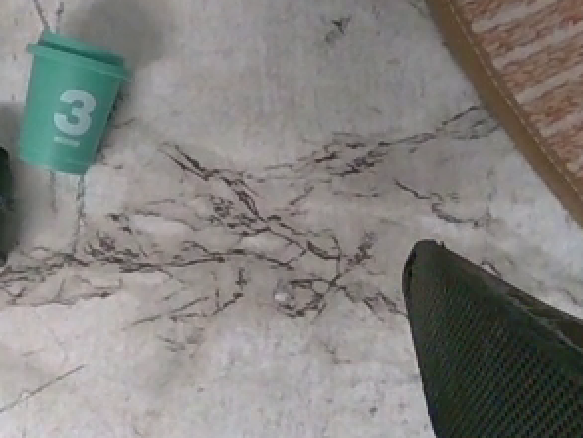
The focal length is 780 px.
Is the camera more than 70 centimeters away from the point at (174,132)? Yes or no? No
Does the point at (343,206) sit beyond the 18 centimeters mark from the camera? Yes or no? Yes
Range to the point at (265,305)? Approximately 26.3 centimeters.
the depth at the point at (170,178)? The camera is 26.8 centimeters from the point at (170,178).
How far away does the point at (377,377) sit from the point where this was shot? About 26.0 centimeters from the camera.
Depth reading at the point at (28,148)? It's 24.8 centimeters away.
